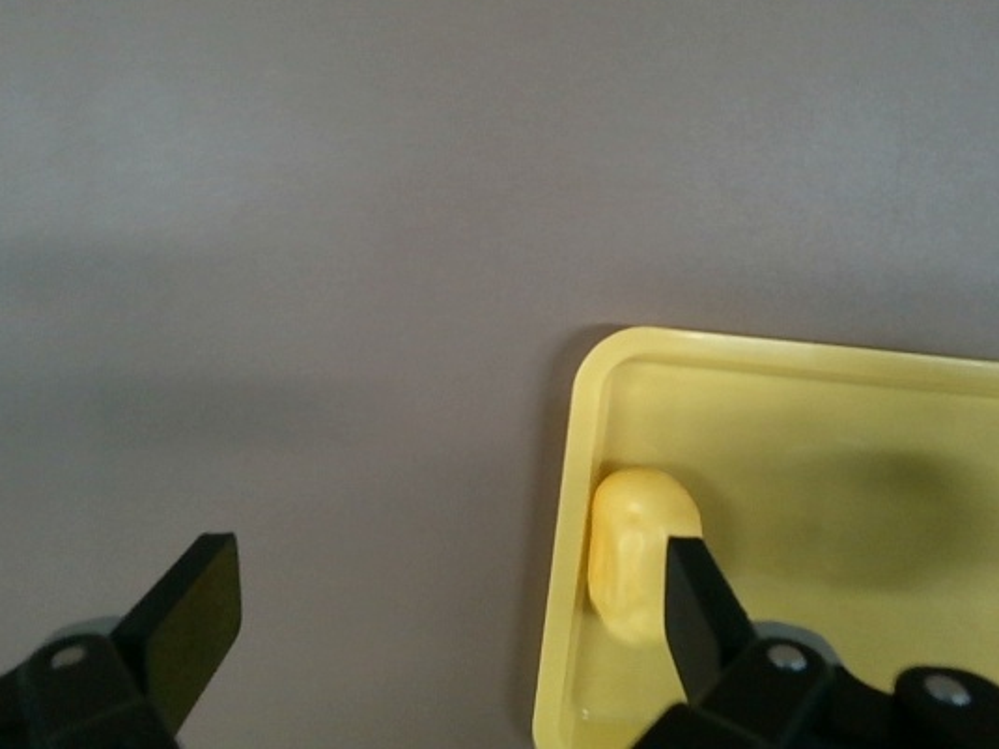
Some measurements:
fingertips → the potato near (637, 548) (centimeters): 22.4
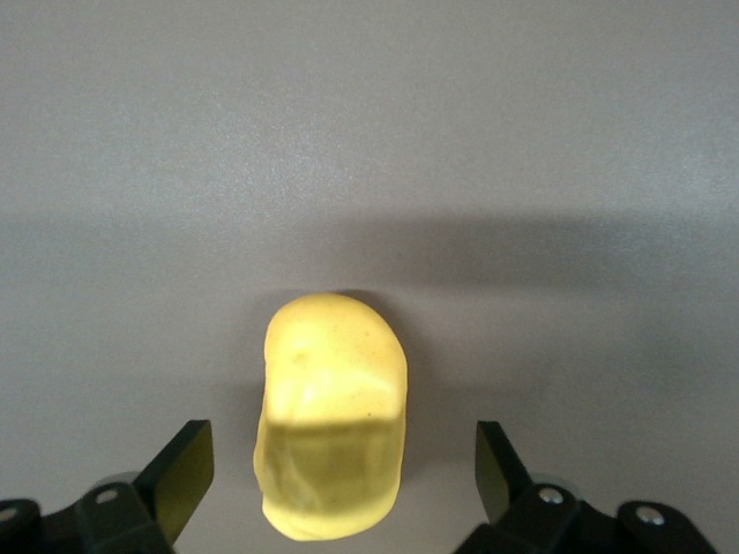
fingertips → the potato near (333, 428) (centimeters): 2.4
